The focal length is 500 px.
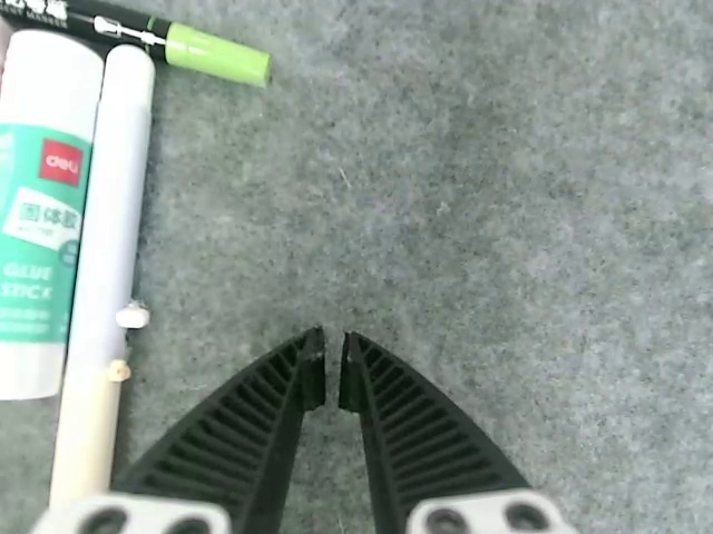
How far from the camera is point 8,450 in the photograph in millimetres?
145

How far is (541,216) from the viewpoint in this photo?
17.7cm

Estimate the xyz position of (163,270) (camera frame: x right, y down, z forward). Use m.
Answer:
(-0.064, 0.001, 0.159)

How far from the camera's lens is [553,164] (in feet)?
0.588

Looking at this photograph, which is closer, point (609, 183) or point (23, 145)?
point (23, 145)

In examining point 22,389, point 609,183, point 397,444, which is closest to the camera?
point 397,444

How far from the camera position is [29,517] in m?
0.145

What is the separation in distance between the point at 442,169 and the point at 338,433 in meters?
0.095

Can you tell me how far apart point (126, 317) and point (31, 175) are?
0.047 m

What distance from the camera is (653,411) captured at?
176 millimetres

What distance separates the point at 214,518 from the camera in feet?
0.241

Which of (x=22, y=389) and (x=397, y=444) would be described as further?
(x=22, y=389)

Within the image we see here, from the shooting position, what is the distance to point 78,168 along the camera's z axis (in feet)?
0.481

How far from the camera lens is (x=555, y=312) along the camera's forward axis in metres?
0.175

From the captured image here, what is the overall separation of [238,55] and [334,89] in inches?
1.28

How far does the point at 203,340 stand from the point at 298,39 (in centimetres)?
10.5

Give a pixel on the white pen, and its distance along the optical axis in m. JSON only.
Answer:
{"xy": [106, 245], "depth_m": 0.146}

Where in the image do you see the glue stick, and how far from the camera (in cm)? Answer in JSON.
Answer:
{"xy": [38, 211], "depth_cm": 13.9}

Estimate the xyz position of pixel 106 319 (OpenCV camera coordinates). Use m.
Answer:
(-0.075, 0.015, 0.146)
